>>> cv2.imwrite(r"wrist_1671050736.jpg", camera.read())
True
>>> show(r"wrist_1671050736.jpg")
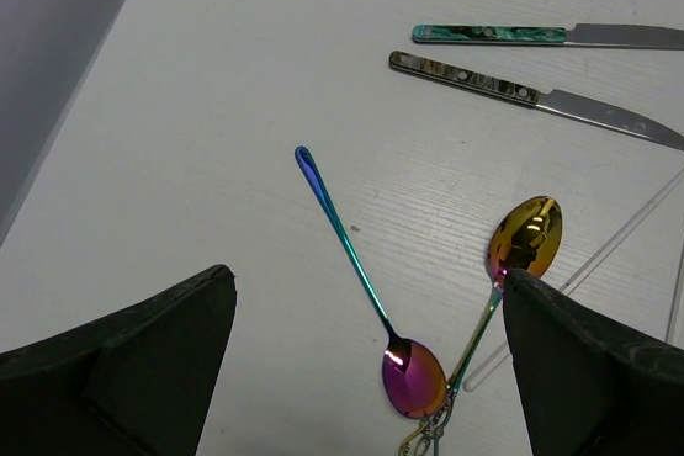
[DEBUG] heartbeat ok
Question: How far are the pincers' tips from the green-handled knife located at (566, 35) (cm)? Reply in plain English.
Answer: Distance from the fingertips to the green-handled knife located at (566, 35): 30.6 cm.

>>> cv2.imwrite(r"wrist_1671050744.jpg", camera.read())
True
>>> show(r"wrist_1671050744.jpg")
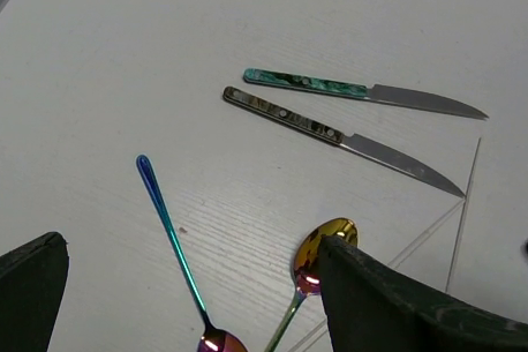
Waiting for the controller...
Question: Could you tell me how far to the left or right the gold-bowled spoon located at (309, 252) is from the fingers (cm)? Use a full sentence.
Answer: Relative to the jaws, the side-to-side position of the gold-bowled spoon located at (309, 252) is 8.6 cm right.

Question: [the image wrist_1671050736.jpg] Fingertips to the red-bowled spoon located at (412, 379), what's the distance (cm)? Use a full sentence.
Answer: The gap from the gripper tips to the red-bowled spoon located at (412, 379) is around 17.6 cm.

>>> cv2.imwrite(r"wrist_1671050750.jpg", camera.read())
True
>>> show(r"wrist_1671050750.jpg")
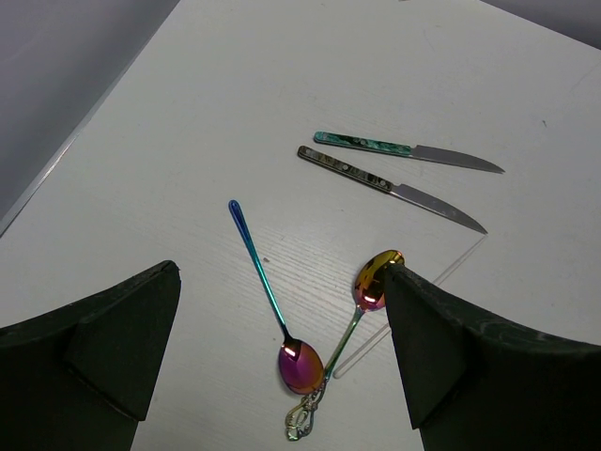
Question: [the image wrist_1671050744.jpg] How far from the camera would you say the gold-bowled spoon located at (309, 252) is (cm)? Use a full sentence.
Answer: From where the picture was taken, the gold-bowled spoon located at (309, 252) is about 35.9 cm away.

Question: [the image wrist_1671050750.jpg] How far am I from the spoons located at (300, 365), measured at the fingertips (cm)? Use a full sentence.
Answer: Measured from the fingertips, the spoons located at (300, 365) are 21.5 cm away.

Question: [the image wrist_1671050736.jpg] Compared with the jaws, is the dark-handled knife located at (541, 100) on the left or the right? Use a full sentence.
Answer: Relative to my fingers, the dark-handled knife located at (541, 100) is on my right.

